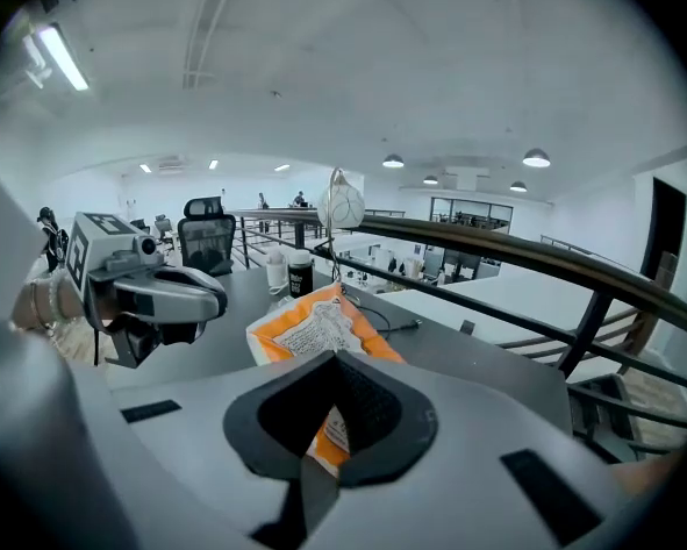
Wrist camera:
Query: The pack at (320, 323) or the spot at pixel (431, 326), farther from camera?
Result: The spot at pixel (431, 326), by depth.
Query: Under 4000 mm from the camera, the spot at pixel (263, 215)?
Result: yes
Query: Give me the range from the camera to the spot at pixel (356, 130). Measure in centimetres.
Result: About 331.3 cm.
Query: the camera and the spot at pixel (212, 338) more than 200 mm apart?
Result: yes
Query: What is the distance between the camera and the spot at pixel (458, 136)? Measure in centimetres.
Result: I'd say 292.3 cm.
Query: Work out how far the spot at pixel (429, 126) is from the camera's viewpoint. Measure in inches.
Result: The camera is 112.0 in from the spot at pixel (429, 126).
